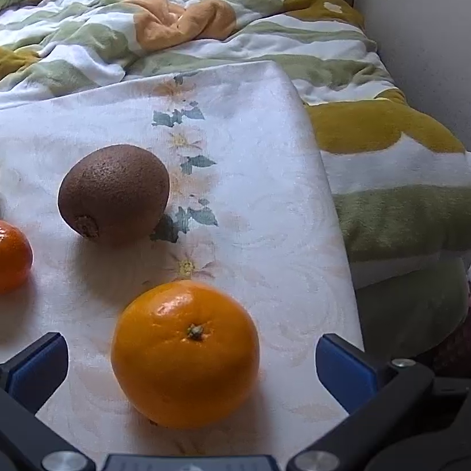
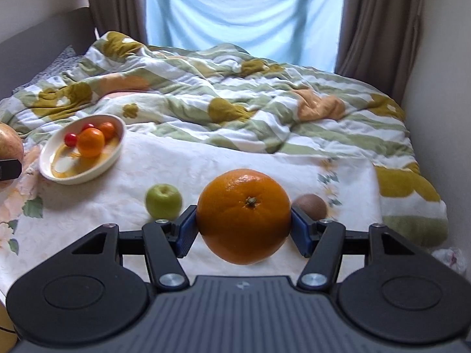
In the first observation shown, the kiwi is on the left.
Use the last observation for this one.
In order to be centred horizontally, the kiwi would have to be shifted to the left.
